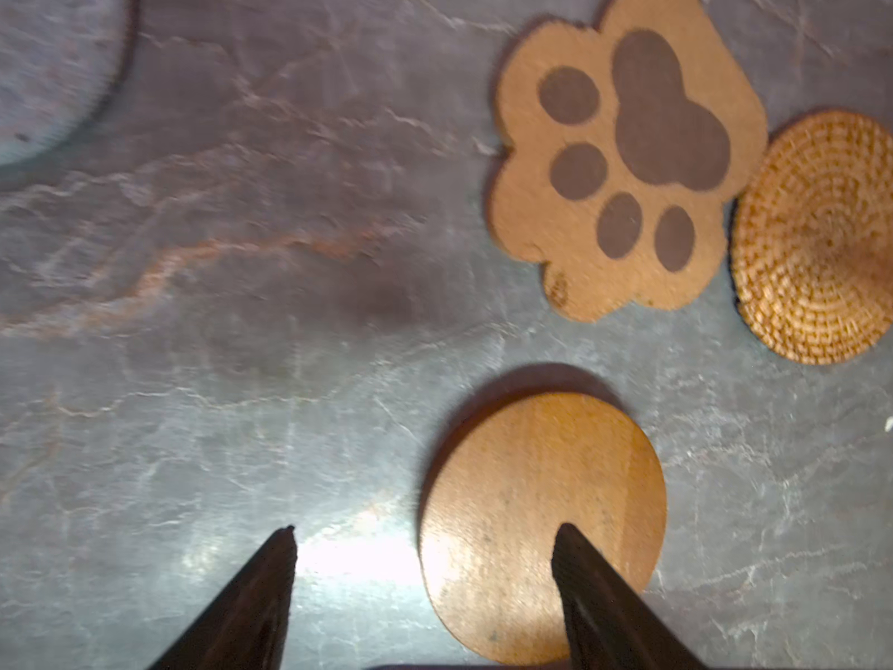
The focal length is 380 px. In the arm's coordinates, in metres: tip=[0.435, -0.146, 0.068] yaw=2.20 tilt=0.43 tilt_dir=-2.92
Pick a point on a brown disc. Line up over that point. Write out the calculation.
Brown disc: at (531, 493)
Going straight down, the gripper lands at: (395, 456)
Gap right in the picture ≈ 0.054 m
Gap up in the picture ≈ -0.014 m
Picture right, in the arm's axes = (cos(yaw), sin(yaw)) = (cos(2.20), sin(2.20)) = (-0.589, 0.808)
Picture up, in the arm's axes = (-sin(yaw), cos(yaw)) = (-0.808, -0.589)
Move = gap right × picture right + gap up × picture up = 0.054 × (-0.589, 0.808) + (-0.014) × (-0.808, -0.589) = (-0.020, 0.052) m
Target = tip + move = (0.435, -0.146) + (-0.020, 0.052) = (0.415, -0.094) m
Length of the move = √((-0.020)² + 0.052²) = 0.056 m
Lined up before the move (within 0.02 m)? 0.056 ≥ 0.02, so no
